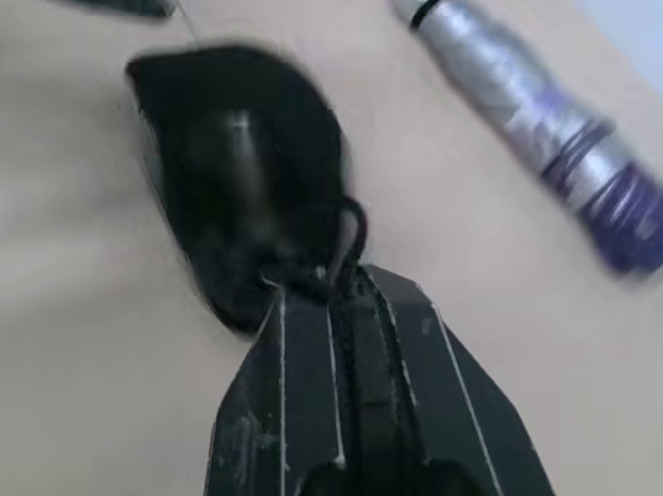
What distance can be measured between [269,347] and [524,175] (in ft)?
0.968

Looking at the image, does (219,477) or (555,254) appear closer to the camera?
(219,477)

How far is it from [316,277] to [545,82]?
0.281 metres

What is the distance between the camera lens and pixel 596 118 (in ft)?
1.052

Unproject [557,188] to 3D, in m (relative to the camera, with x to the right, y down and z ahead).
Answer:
(0.122, -0.032, 0.323)

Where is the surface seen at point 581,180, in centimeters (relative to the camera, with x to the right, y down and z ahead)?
(13.0, -3.6, 31.2)

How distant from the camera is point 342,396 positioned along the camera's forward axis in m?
0.066

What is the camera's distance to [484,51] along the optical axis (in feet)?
1.066

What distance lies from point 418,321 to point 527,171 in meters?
0.282

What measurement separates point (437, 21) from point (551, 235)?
137 mm

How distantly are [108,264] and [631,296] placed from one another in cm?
27.3

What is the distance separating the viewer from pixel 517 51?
0.327m

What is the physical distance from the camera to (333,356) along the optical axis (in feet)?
0.228

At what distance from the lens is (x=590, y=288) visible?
316 millimetres

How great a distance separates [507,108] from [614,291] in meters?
0.113

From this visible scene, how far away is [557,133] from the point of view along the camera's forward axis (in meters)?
0.314

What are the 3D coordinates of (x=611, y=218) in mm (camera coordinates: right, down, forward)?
(143, -16, 310)

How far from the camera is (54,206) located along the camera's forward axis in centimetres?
19.9

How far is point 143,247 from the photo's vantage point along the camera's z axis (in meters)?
0.209
